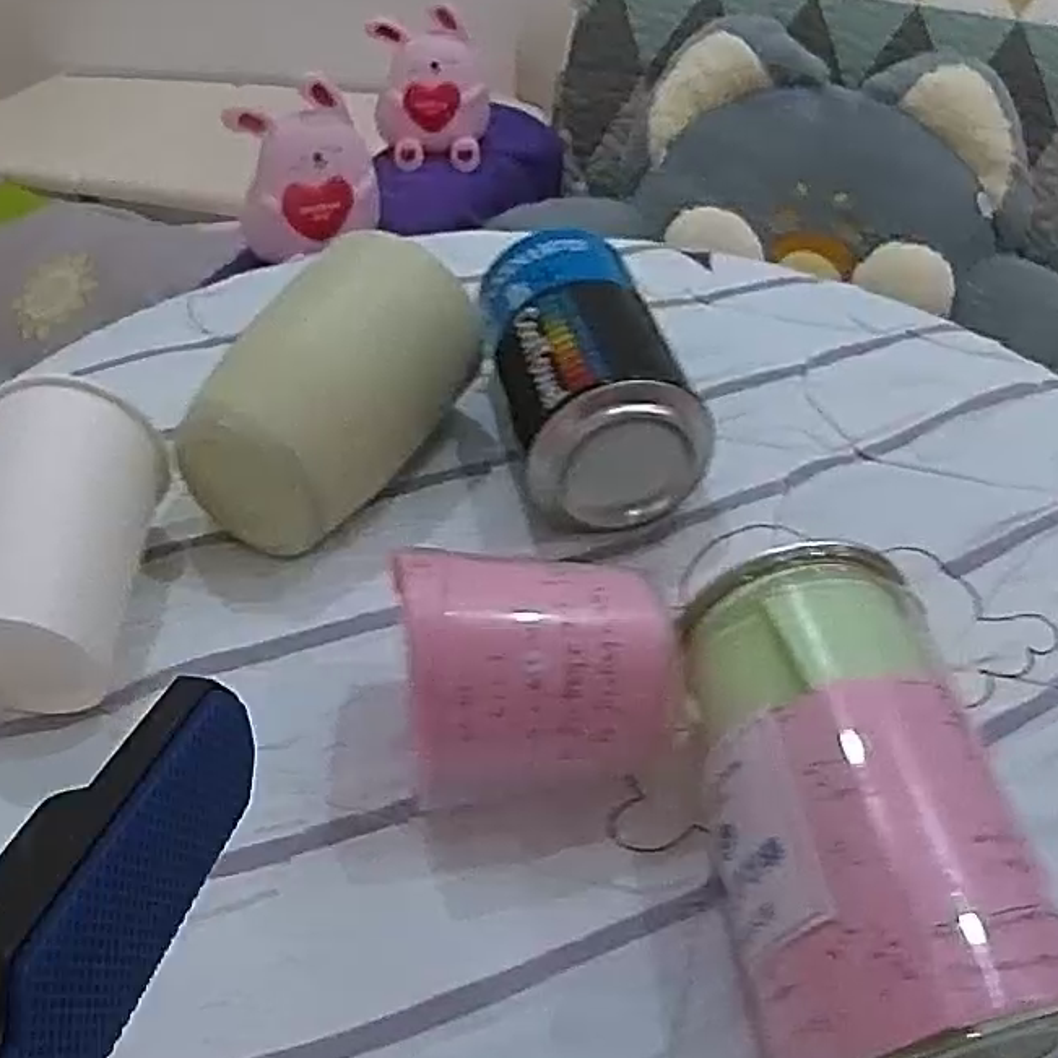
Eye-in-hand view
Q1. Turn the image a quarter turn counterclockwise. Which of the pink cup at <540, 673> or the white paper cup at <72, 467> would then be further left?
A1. The white paper cup

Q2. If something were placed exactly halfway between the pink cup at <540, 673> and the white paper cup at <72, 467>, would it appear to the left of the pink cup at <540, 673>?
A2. Yes

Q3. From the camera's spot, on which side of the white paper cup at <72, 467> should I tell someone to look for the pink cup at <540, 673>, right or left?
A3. Right

